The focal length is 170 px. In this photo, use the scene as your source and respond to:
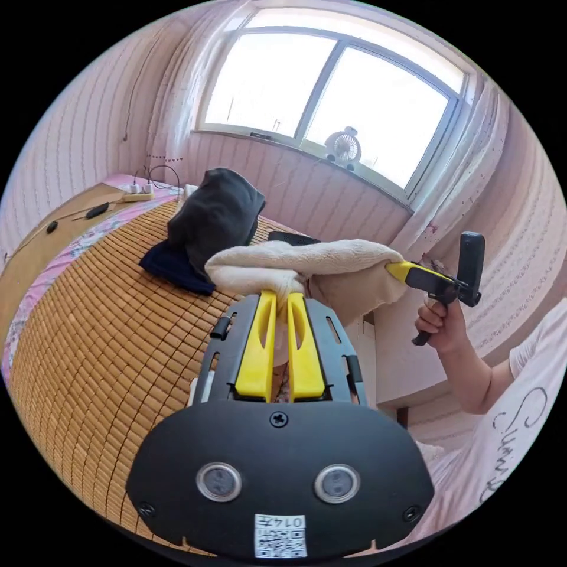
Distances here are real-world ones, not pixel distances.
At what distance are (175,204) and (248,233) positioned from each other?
56.5cm

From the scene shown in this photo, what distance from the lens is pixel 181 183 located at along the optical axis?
1.206 m

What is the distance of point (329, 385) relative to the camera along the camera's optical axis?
6.1 cm

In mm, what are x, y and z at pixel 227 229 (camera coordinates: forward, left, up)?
(418, 162, 161)

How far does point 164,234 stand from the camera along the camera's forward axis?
0.511 metres

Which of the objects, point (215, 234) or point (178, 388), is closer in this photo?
point (178, 388)

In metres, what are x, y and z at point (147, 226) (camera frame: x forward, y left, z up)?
(0.512, 0.571, 0.257)

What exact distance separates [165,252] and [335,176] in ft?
3.765

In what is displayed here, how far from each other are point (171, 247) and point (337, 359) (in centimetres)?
52.4

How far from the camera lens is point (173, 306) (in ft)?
1.157

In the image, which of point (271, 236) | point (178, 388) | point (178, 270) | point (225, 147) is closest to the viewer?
point (178, 388)

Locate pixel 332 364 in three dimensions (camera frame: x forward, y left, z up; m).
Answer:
(0.069, -0.021, -0.034)

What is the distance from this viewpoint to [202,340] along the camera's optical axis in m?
0.327

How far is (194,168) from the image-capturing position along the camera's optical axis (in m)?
1.132

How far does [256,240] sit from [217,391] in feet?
2.030

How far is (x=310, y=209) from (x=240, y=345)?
131.1 cm

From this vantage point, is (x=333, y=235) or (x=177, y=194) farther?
(x=333, y=235)

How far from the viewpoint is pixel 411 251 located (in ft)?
3.452

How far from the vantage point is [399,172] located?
885mm

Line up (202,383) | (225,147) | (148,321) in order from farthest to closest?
(225,147) > (148,321) > (202,383)

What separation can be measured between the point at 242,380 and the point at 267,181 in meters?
1.386

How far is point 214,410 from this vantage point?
4.6 cm

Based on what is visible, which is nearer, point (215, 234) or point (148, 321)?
point (148, 321)
